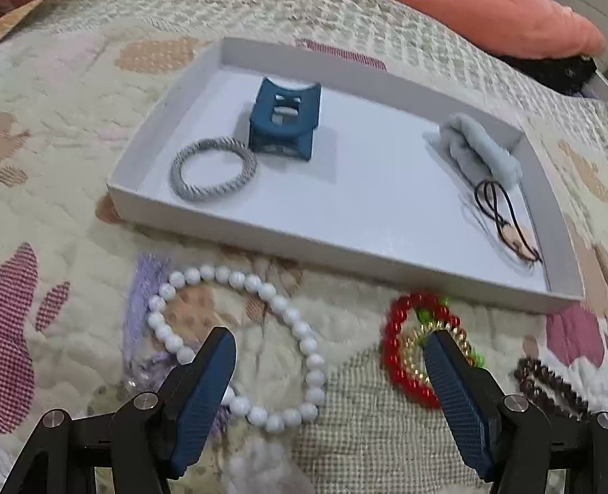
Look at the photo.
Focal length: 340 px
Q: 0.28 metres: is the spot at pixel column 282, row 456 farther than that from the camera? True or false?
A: False.
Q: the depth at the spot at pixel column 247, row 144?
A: 24.8 centimetres.
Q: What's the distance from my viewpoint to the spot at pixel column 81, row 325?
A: 15.9 centimetres.
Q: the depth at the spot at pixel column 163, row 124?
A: 22.6 centimetres.
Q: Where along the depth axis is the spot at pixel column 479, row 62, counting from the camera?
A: 46.0 centimetres.
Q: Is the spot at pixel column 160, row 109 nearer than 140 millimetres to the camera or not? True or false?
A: False.
